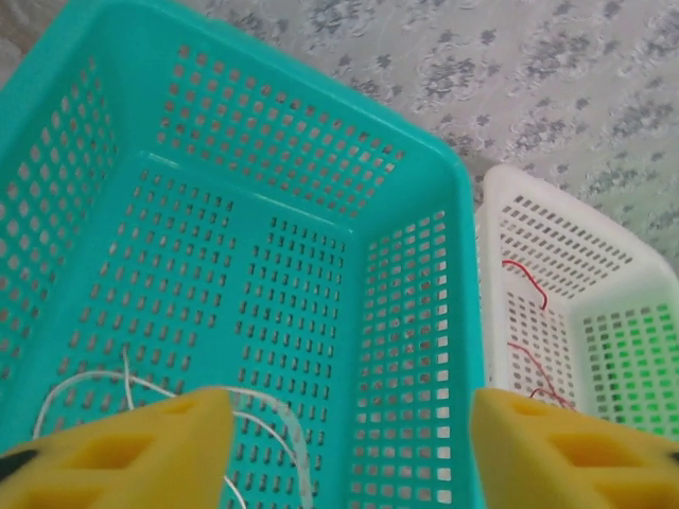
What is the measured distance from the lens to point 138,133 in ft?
0.94

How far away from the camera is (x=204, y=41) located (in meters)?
0.25

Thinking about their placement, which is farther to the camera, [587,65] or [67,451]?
[587,65]

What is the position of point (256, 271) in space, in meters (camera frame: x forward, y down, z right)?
(0.306, 0.012, -0.065)

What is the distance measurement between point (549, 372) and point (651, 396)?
0.288 feet

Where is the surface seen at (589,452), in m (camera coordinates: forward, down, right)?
(0.071, 0.034, 0.042)

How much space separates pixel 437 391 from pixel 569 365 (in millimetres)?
265

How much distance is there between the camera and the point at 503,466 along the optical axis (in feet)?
0.25

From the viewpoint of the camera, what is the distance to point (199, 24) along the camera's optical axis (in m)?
0.24

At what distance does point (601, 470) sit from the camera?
0.06 m

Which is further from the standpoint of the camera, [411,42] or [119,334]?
[411,42]

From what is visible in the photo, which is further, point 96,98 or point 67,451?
point 96,98

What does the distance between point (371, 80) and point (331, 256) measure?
0.17 meters

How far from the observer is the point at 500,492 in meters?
0.08

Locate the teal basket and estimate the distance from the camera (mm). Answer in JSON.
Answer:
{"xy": [414, 180], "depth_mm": 320}

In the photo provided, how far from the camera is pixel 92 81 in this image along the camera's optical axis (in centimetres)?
21.9

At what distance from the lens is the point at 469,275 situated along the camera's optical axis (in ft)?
0.87

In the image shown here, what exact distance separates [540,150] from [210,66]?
13.15 inches
